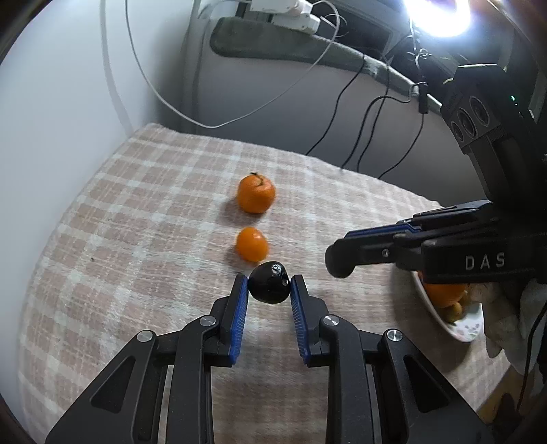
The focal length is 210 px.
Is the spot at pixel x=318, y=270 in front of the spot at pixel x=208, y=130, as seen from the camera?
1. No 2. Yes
2

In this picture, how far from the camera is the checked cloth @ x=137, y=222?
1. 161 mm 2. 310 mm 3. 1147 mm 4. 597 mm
1

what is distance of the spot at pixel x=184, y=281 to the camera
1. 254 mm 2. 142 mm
2

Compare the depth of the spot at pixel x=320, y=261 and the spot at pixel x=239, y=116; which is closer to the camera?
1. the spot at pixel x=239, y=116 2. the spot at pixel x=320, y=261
2

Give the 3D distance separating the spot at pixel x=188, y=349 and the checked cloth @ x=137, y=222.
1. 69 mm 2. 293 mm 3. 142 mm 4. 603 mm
3

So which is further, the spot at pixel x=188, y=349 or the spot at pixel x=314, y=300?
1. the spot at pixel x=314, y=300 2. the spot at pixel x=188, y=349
1

